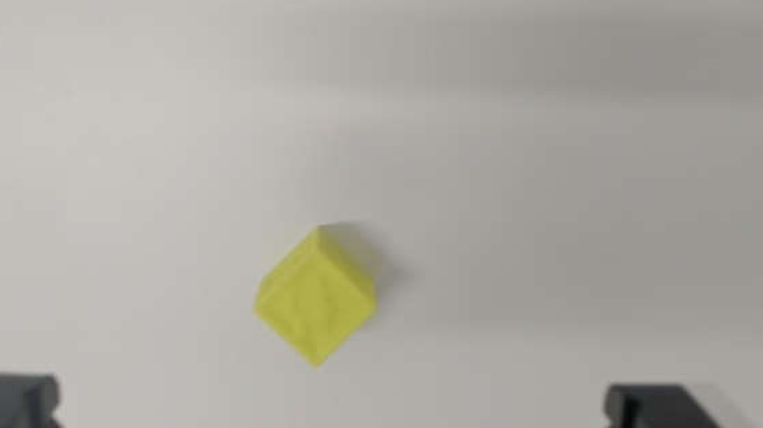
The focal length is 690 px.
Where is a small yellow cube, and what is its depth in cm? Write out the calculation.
Pixel: (316, 295)
Endpoints: (281, 334), (355, 260)
Apparent size = sqrt((355 - 281)**2 + (334 - 260)**2) = 105 px
Actual size ~ 6.6 cm
Distance = focal length * actual size / apparent size = 690 * 6.6 / 105 = 43.4 cm
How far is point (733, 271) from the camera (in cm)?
45.2
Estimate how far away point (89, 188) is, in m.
0.435
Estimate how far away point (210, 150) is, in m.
0.430
